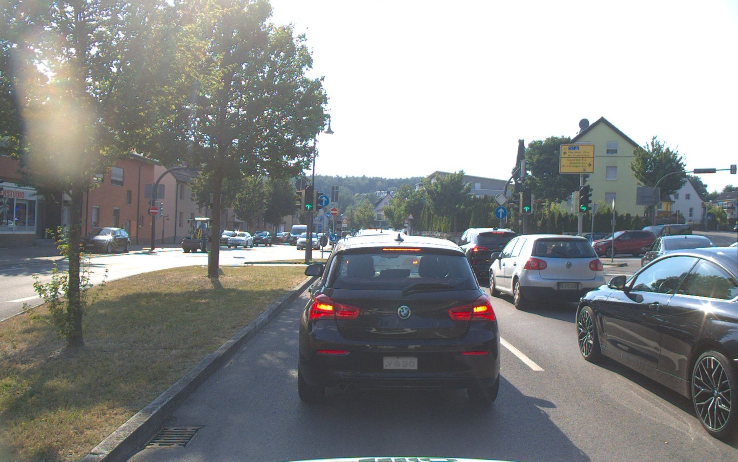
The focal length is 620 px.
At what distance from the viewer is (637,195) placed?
5488cm

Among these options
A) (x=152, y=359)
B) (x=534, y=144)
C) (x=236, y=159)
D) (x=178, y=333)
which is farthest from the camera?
(x=534, y=144)

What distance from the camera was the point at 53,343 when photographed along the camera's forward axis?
290 inches

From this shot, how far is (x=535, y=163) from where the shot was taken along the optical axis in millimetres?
53475

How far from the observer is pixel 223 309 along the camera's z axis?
35.5 ft

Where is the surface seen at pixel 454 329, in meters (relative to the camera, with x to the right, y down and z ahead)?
(0.63, 0.77, 4.93)

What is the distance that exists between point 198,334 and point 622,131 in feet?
225

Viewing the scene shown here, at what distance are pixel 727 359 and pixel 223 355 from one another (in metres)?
4.89

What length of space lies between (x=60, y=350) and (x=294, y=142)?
9610mm

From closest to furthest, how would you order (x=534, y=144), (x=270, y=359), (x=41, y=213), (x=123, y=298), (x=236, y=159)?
(x=270, y=359) < (x=123, y=298) < (x=236, y=159) < (x=41, y=213) < (x=534, y=144)

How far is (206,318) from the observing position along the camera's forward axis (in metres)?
9.56

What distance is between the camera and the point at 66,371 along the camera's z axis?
5940mm

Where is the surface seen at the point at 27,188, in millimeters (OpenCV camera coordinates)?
(-17093, -1790, 30515)

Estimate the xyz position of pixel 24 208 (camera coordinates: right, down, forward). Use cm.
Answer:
(-2070, -106, 3664)

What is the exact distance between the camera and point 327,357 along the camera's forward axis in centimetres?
483

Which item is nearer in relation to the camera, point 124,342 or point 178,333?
point 124,342

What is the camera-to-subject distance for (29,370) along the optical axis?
19.5 ft

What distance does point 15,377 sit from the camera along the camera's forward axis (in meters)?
5.70

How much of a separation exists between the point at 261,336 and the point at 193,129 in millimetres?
7935

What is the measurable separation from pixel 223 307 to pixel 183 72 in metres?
5.35

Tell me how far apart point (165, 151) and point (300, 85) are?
374 centimetres

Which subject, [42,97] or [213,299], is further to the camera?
[213,299]

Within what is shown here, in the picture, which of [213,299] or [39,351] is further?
[213,299]
